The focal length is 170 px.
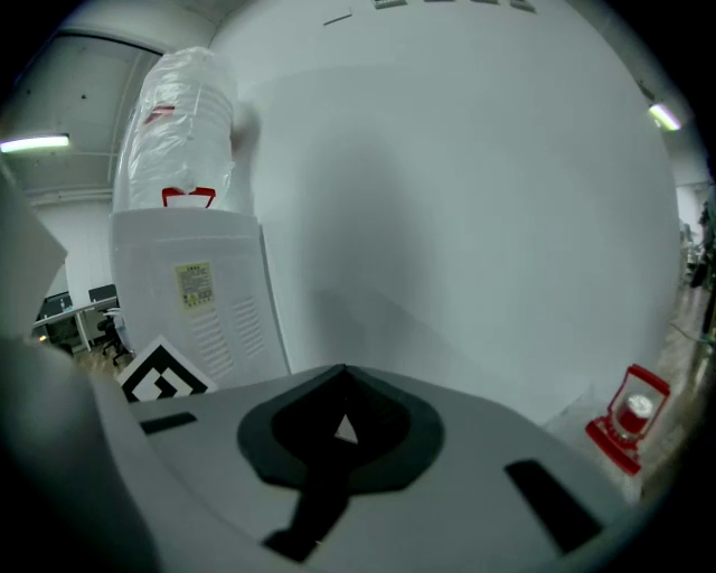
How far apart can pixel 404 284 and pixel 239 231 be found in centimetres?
31.7

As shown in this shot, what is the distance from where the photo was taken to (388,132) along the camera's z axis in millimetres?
206

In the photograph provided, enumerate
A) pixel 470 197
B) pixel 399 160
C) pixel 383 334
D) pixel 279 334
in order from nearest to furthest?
pixel 470 197, pixel 399 160, pixel 383 334, pixel 279 334

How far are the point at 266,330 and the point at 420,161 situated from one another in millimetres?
420

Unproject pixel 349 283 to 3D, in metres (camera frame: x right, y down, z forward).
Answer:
(-0.007, -0.003, 0.284)

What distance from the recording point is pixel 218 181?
0.808 ft

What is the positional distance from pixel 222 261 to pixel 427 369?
1.339 ft

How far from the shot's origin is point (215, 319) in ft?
0.763

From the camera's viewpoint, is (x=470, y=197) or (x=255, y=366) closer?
(x=470, y=197)

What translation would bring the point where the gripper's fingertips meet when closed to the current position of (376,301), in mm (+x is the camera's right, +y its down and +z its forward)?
(44, -27, 167)

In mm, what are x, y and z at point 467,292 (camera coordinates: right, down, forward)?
(166, 11, 220)

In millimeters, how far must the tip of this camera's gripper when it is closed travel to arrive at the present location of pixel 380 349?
201

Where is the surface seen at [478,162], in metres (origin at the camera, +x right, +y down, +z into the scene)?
(0.175, -0.173, 0.175)

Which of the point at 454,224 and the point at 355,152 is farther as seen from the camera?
the point at 355,152

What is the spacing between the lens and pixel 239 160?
315mm

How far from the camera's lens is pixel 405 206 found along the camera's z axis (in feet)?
0.742

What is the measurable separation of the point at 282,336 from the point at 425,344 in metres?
0.313

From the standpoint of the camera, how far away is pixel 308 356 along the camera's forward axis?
0.359m

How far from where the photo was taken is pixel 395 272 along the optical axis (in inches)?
9.94

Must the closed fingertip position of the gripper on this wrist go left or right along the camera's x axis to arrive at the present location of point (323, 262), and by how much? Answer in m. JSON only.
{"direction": "left", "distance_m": 0.046}

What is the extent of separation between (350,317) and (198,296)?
0.839 feet

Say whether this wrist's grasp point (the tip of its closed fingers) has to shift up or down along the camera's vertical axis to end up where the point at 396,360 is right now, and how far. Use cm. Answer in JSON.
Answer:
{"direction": "down", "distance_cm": 8.3}

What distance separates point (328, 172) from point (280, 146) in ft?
0.480

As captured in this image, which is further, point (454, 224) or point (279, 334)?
point (279, 334)

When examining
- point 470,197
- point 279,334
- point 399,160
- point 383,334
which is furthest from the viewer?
point 279,334

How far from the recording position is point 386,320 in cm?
27.4

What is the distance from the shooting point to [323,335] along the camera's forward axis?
328 millimetres
